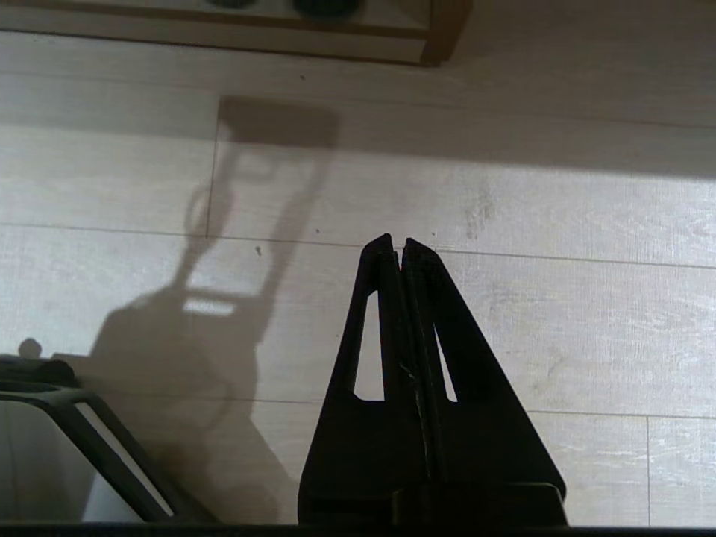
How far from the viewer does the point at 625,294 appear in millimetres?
630

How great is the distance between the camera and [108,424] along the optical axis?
1.280ft

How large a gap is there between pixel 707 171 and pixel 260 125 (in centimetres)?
61.3

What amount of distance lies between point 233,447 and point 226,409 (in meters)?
0.05

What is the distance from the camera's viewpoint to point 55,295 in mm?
584

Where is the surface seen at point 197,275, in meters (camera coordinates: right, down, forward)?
(-0.201, 0.009, 0.599)

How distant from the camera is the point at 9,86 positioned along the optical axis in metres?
0.61

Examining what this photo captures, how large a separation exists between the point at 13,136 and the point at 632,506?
2.980 ft

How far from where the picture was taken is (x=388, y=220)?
623mm

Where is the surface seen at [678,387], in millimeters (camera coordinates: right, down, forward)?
(417, 155, 621)

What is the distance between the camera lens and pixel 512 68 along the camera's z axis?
65.6 centimetres

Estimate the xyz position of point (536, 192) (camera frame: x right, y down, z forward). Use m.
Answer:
(0.237, -0.102, 0.640)

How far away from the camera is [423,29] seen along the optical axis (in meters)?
0.57

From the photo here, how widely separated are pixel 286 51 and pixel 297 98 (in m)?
0.06

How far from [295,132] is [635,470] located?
61.3 centimetres

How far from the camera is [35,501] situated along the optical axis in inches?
13.05

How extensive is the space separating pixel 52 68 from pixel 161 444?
1.624 feet

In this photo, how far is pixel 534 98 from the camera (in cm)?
65.4
